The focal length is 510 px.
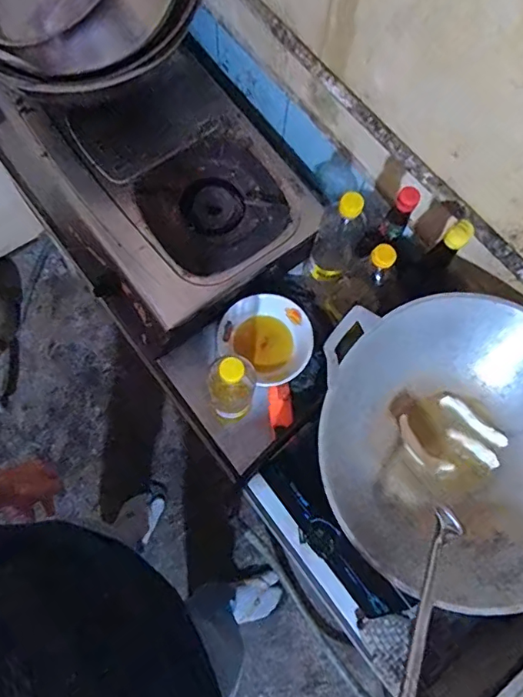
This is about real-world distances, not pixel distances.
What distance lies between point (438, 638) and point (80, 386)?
1.062 m

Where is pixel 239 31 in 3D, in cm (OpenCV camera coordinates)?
(-4.0, -57.5, 93.4)

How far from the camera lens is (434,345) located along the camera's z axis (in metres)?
0.726

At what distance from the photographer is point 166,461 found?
138.4cm

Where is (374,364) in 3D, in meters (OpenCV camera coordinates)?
(0.153, 0.022, 0.702)

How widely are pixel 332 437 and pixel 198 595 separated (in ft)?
2.511

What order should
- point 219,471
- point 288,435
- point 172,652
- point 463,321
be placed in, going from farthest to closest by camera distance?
point 219,471
point 288,435
point 463,321
point 172,652

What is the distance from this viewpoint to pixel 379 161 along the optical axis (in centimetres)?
83.4

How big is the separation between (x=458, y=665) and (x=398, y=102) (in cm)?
81.1

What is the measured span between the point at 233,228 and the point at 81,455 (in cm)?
84.7

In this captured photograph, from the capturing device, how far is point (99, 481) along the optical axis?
4.465ft

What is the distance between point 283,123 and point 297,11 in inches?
8.26

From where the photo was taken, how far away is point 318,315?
90.0 centimetres

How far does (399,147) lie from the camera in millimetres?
755

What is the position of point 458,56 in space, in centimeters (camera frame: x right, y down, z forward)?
(23.5, -34.9, 61.9)

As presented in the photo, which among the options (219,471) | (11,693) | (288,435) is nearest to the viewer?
(11,693)

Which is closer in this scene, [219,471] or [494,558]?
[494,558]

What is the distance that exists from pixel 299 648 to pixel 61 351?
100.4cm

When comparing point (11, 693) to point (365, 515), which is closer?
point (11, 693)

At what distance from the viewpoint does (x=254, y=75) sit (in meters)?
0.977

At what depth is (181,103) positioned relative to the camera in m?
0.876

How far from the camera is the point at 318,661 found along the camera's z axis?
50.47 inches

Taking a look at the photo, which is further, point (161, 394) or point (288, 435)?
point (161, 394)
